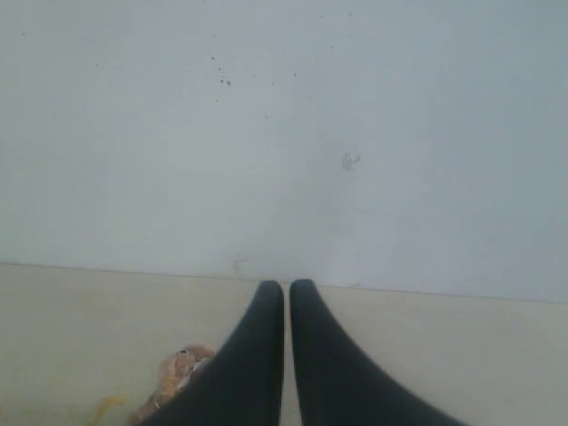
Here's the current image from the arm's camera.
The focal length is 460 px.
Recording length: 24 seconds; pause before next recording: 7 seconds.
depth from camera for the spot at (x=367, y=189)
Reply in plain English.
The depth of the spot at (x=367, y=189) is 27.9 inches.
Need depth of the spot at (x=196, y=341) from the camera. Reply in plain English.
By my estimate, the spot at (x=196, y=341) is 24.1 inches from the camera.
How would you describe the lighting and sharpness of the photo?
The light is dim and even, and the image is soft with little fine detail.
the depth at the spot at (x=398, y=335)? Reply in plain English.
The depth of the spot at (x=398, y=335) is 28.0 inches.
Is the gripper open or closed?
Closed, or nearly so
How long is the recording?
24 seconds
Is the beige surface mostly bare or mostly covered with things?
Mostly bare
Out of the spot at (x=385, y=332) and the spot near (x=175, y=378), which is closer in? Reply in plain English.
When the spot at (x=385, y=332) and the spot near (x=175, y=378) are compared by distance to the camera, the closer is the spot near (x=175, y=378).
